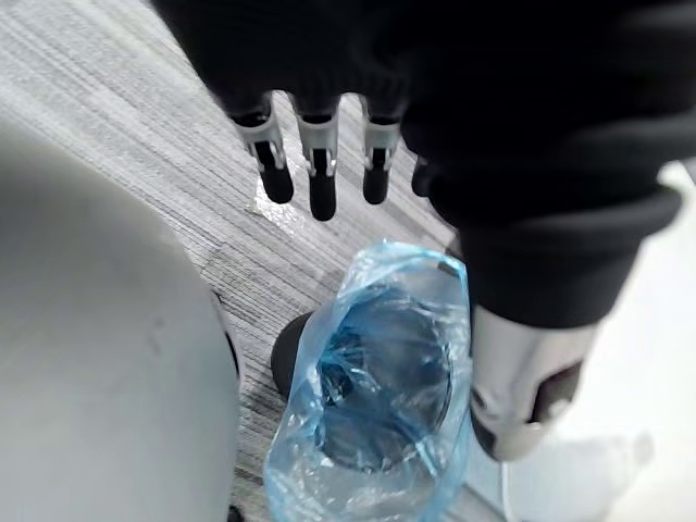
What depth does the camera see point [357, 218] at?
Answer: Measured from the camera, point [357, 218] is 693 mm away.
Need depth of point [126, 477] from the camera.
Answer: Looking through the camera, point [126, 477] is about 134 mm away.
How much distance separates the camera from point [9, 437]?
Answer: The depth of point [9, 437] is 108 mm.
